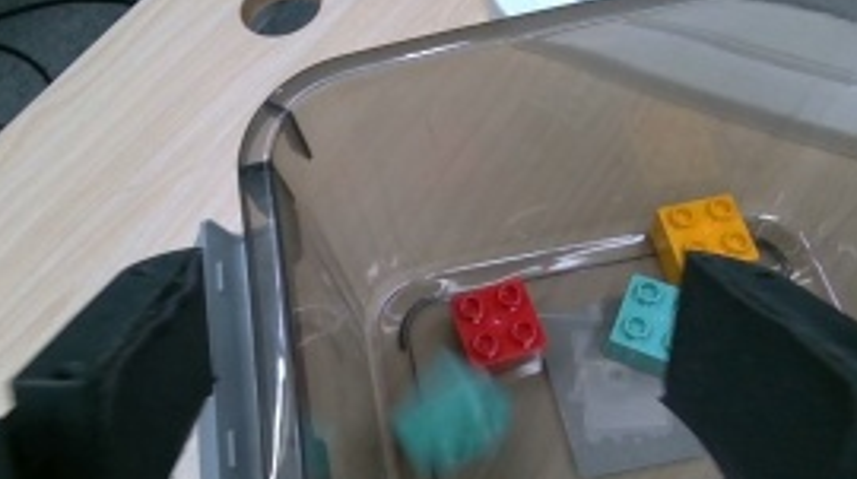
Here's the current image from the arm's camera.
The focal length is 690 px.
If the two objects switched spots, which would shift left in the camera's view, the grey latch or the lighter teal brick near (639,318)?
the lighter teal brick
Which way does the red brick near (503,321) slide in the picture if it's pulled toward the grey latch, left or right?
left
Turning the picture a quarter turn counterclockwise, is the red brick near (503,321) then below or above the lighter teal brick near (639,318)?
below
